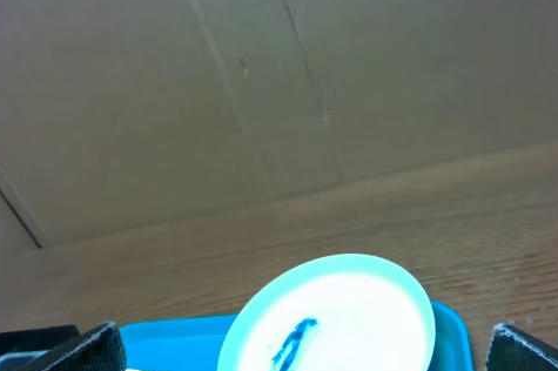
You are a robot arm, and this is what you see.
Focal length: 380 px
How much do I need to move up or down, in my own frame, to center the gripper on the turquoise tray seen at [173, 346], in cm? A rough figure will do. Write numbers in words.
Twenty-four centimetres down.

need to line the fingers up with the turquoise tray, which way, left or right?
Left.

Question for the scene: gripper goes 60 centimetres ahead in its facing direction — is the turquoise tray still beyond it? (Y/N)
N.

